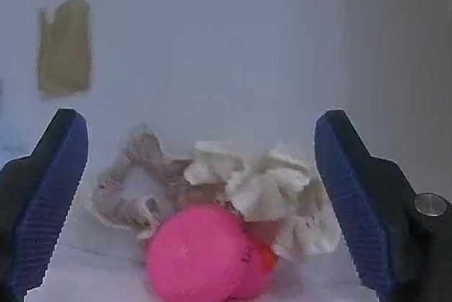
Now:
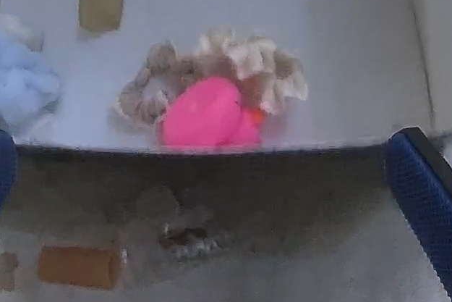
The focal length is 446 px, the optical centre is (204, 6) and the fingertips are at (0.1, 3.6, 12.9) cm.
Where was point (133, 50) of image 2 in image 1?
[108, 125]
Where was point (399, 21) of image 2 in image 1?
out of view
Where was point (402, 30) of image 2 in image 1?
out of view
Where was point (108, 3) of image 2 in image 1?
[72, 60]
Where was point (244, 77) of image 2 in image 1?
[253, 220]
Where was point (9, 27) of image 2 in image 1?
out of view
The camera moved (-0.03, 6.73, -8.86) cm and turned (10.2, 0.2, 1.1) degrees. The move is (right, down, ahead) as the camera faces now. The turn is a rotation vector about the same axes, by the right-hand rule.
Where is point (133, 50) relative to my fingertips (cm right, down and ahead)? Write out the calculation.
Same point in image 1: (108, 125)
Lens distortion: small
Without the rotation = (108, 125) rotated by (-10.2, -0.2, -1.1) degrees = (103, 217)
Parallax in y = 217 - 50 = 167 px
Pixels from centre = 217 - 6 = 211 px
Depth = (focal length × move down - pixels from centre × move ahead) / parallax = (446 × 6.73 - 211 × (-8.86)) / 167 = (3001.58 - (-1869.46)) / 167 = 4871.04 / 167 = 29.2 cm
Right of the camera = (x - centre x) × depth / focal length = (133 - 204) × 29.2 / 446 = -4.6 cm
Down from the camera = (y - centre y) × depth / focal length = (50 - 6) × 29.2 / 446 = 2.9 cm
Offset = (right, down, depth) - fingertips = (-4.6, 2.9, 29.2) - (0.1, 3.6, 12.9) = (-4.7, -0.7, 16.3) cm
If I closed now, would that point be between the fingertips? no
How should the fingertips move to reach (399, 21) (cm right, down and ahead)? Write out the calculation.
Same point in image 1: out of view, so can't triangulate
Depth ≈ 24.2 cm
Right of the camera ≈ 11.3 cm
Down from the camera ≈ 0.9 cm
Offset = (right, down, depth) - fingertips = (11.3, 0.9, 24.2) - (0.1, 3.6, 12.9) = (11.2, -2.7, 11.3) cm
If I closed now, would that point be between the fingertips? no
